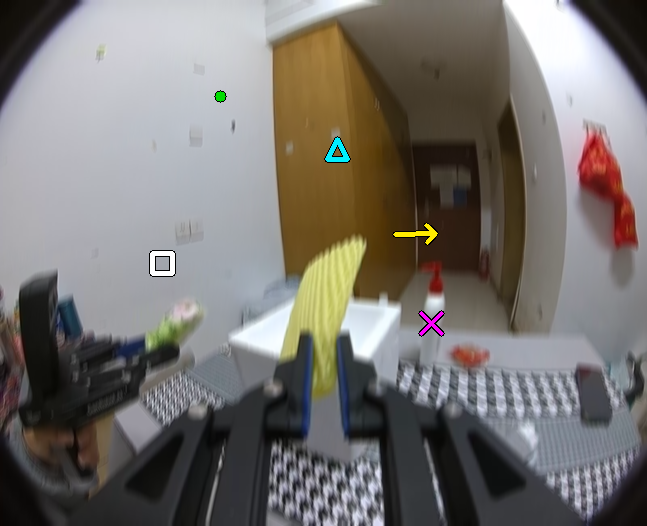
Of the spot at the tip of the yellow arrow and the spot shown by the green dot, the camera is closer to the spot shown by the green dot.
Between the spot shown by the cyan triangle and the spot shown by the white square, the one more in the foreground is the spot shown by the white square.
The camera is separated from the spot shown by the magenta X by 0.41 m.
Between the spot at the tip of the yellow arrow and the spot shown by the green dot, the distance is 3.44 m.
